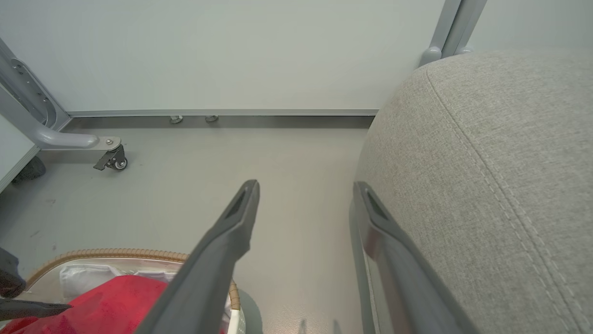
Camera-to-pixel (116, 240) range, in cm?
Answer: 48.2 centimeters.
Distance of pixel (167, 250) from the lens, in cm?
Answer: 46.4 centimeters.
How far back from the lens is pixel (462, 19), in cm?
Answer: 45.1 centimeters.
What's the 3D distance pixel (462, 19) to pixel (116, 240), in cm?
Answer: 83.2 centimeters.
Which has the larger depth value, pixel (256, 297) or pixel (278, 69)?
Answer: Pixel (278, 69).
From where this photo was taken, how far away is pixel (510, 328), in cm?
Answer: 11.9 centimeters.
